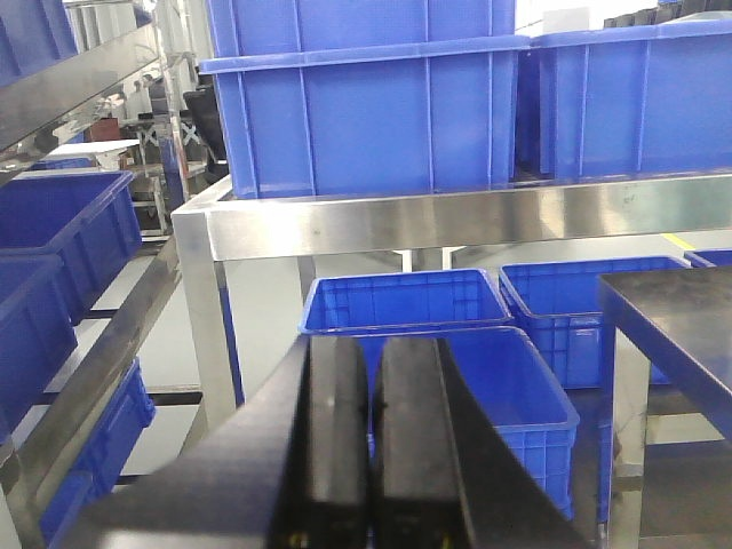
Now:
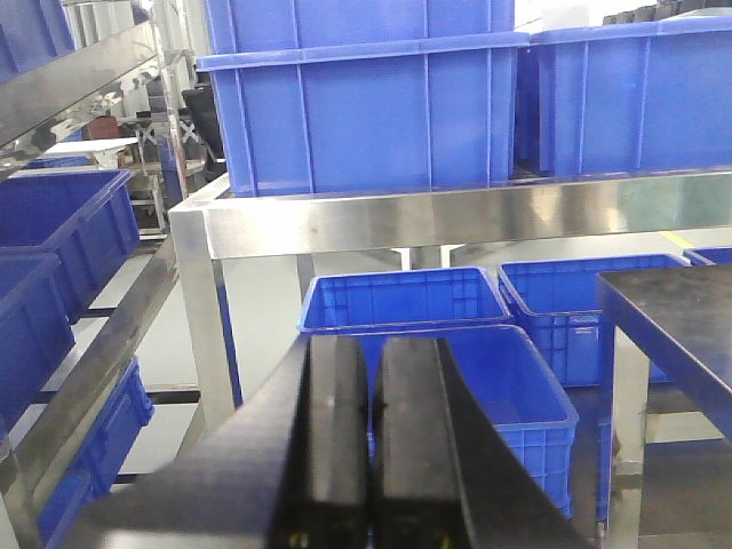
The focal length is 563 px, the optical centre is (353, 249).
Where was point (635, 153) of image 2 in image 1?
[635, 156]
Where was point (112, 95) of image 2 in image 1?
[115, 97]
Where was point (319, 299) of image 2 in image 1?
[320, 300]
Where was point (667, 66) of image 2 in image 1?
[667, 69]
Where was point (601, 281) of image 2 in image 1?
[601, 284]
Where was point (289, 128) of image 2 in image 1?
[291, 131]
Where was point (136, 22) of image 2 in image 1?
[138, 24]
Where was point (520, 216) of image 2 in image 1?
[521, 218]
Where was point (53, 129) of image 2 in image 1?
[55, 132]
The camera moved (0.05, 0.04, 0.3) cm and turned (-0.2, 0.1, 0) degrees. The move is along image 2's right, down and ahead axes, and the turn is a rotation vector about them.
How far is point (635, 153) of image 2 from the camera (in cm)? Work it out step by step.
Same point in image 1: (635, 156)
Lens distortion: small
Without the rotation = (635, 156) rotated by (0.2, -0.1, 0) degrees = (634, 154)
Shift in x = 634 - 635 = -1 px, too small to triangulate
Estimated depth: about 63.9 cm
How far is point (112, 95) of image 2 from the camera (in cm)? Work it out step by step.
Same point in image 1: (115, 97)
Lens distortion: small
Without the rotation = (115, 97) rotated by (0.2, -0.1, 0) degrees = (114, 95)
Shift in x = 114 - 112 = 2 px, too small to triangulate
Estimated depth: about 100.8 cm
